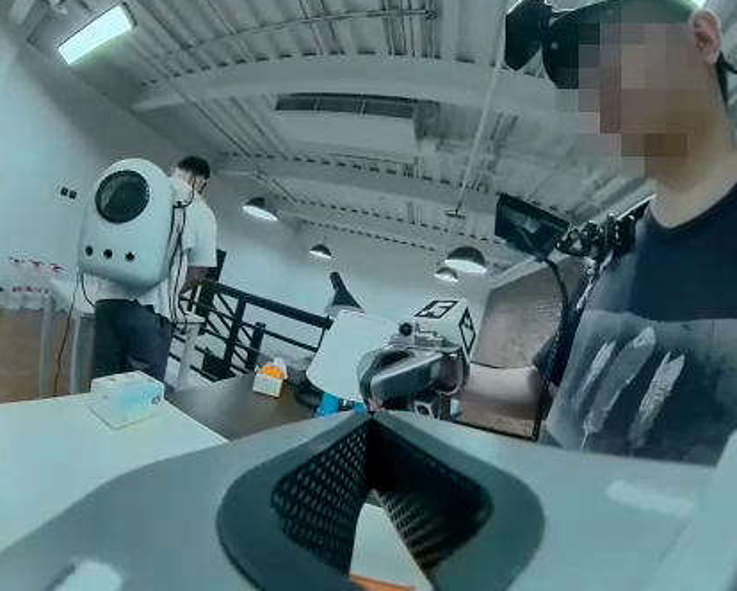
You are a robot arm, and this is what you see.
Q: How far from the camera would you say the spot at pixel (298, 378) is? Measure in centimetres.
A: Depth: 102.4 cm.
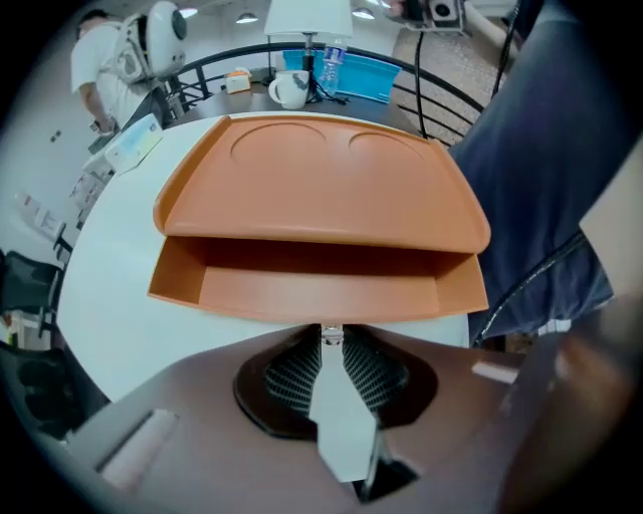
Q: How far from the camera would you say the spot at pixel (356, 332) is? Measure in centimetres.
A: Depth: 8.6 cm.
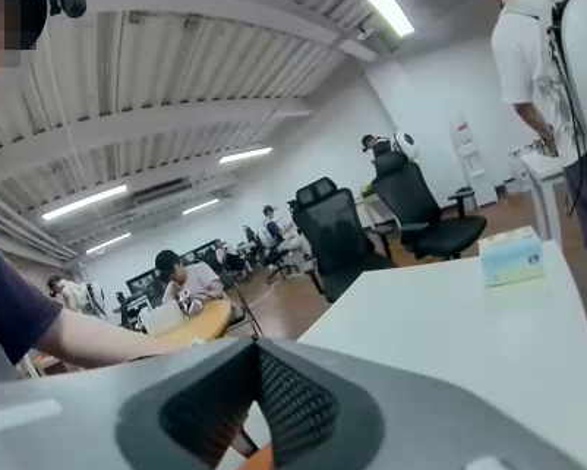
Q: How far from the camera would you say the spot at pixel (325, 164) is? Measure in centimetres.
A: Depth: 407.4 cm.
